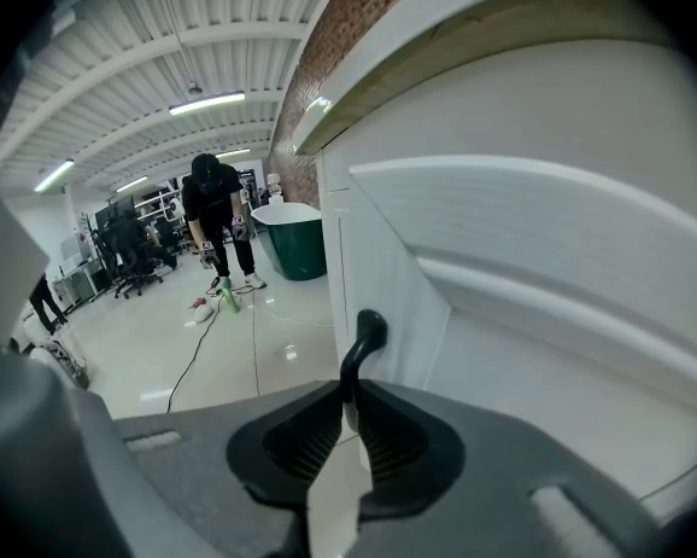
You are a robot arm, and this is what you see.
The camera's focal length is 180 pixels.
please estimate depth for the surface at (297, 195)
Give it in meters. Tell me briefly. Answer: 2.51 m or so.
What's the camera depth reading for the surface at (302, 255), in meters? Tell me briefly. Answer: Roughly 1.44 m.
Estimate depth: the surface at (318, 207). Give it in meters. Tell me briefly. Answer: About 1.87 m from the camera.
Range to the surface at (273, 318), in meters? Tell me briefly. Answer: Estimated at 1.10 m.
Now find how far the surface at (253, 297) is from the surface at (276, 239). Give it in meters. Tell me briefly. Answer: They're about 0.50 m apart.
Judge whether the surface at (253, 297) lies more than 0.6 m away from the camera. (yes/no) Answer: yes
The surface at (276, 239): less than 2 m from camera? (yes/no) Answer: yes
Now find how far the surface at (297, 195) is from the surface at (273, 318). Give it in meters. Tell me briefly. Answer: About 2.06 m.
